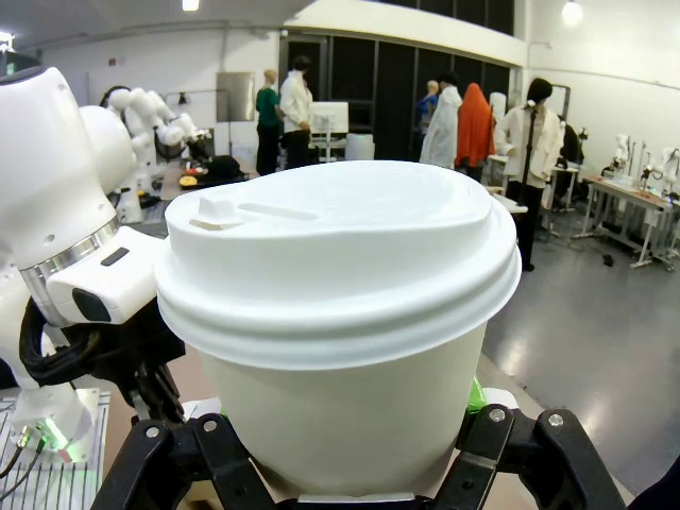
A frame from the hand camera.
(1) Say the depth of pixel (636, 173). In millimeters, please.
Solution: 4319
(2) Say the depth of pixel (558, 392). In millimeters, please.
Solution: 1902
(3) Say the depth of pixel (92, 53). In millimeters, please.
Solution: 4522
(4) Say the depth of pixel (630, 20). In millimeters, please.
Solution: 4157
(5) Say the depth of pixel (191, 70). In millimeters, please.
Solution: 5295
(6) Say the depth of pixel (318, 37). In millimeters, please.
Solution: 5755
